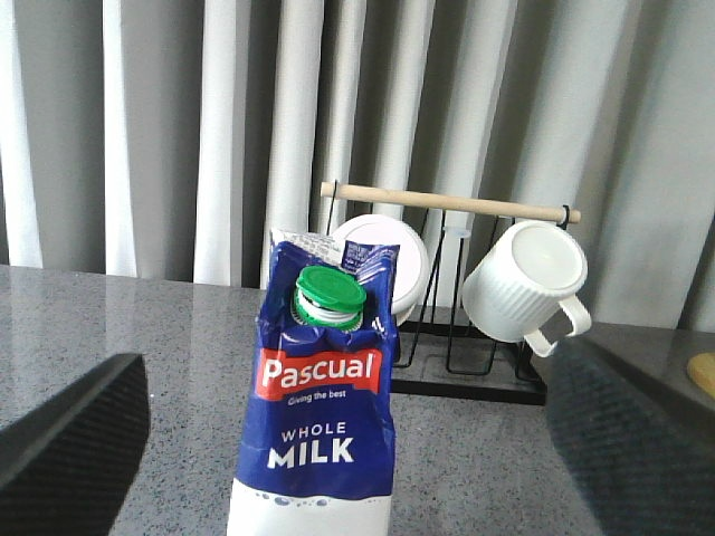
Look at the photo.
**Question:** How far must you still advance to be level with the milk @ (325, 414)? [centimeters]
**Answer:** 9.1 cm

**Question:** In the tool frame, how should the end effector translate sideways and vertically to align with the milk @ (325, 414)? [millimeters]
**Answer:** Left: 11 mm, then down: 73 mm

